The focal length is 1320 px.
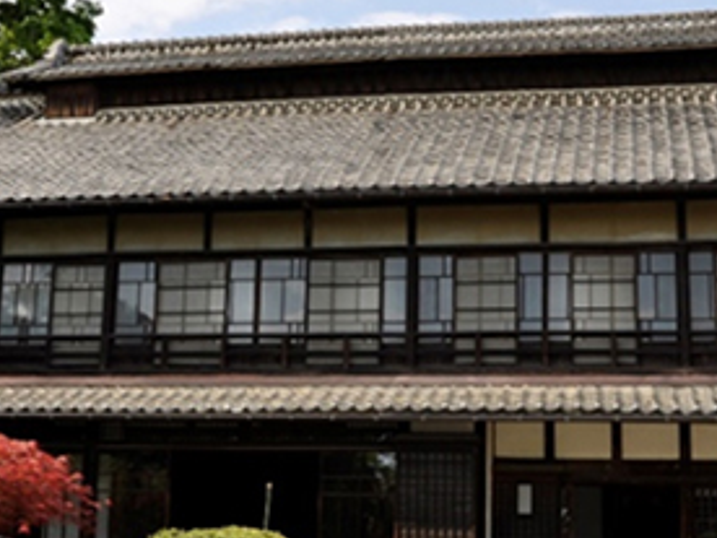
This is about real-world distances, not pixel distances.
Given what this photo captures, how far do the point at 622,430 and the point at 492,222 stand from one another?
3595mm

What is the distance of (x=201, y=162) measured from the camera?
21325 millimetres

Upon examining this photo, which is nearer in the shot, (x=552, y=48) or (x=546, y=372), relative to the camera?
(x=546, y=372)

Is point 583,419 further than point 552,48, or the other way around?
point 552,48

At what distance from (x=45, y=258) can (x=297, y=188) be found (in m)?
4.53

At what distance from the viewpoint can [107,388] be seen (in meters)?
20.2

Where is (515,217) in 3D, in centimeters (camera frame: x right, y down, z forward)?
(234, -77, 1982)

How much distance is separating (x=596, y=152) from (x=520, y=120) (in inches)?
90.7

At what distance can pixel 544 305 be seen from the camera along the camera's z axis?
1950 centimetres

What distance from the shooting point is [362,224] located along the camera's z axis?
20232mm

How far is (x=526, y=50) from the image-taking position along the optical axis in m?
22.9

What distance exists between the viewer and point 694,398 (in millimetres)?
17899

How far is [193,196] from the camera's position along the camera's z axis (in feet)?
64.9

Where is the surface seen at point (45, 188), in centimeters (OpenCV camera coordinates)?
(-496, -128, 2071)

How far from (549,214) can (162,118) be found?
26.2 feet

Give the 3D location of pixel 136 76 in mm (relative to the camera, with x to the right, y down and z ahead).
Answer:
(-4159, -3597, 24549)

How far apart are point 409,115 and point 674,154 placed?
5.20 m

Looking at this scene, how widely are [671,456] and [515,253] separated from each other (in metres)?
3.67

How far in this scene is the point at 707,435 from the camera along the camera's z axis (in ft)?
61.3

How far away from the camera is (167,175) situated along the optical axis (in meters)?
20.8

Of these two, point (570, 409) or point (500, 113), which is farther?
point (500, 113)
